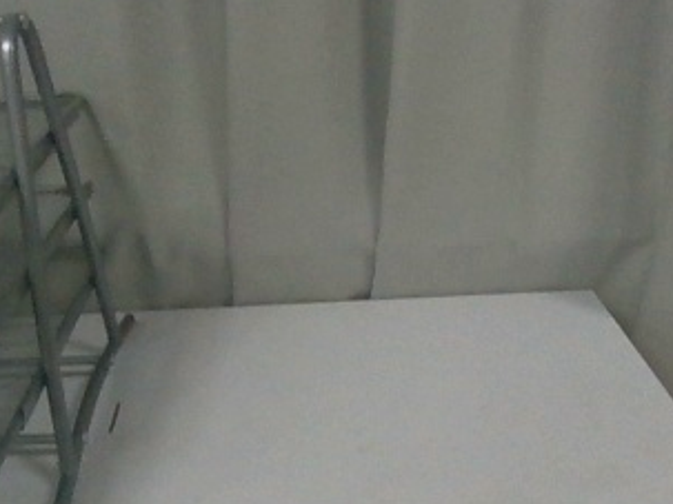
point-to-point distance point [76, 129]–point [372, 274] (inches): 10.8
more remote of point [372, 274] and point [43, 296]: point [372, 274]
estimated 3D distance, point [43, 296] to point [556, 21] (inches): 16.7
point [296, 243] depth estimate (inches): 29.9
